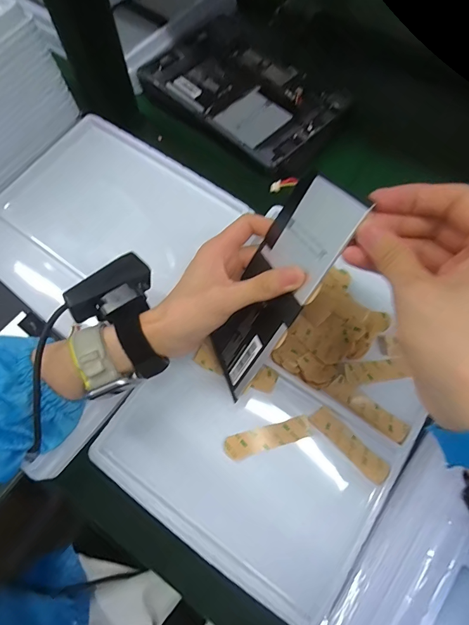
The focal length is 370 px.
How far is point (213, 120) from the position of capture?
1.545 ft

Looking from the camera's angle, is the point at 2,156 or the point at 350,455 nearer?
the point at 350,455

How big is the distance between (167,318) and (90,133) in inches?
11.78

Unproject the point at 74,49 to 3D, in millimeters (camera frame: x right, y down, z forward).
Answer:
(-167, -275, 385)

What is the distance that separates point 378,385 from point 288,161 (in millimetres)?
276

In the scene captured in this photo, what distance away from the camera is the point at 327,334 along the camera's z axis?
1.201 feet

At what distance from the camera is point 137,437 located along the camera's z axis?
1.158 ft

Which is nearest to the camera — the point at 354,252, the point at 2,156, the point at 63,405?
the point at 354,252

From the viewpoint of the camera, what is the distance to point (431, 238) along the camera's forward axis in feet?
0.755

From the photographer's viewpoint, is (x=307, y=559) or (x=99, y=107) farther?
(x=99, y=107)

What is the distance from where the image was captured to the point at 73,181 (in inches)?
18.42

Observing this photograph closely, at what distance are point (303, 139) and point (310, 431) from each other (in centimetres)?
34.1

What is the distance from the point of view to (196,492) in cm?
35.9

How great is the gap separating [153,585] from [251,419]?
0.194m

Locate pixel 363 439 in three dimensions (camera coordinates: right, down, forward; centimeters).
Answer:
(11.7, 11.5, 33.4)

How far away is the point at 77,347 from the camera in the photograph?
28.0 centimetres

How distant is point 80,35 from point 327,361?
1.343 feet

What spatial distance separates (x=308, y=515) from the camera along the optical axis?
35.0cm

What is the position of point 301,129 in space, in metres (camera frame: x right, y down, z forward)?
(0.084, -0.229, 0.461)

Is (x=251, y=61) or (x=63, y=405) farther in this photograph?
(x=251, y=61)

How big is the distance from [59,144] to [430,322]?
1.425 feet

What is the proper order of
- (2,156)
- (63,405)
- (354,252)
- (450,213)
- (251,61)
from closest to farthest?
(450,213) < (354,252) < (63,405) < (2,156) < (251,61)

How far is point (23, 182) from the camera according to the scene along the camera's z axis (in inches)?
16.18
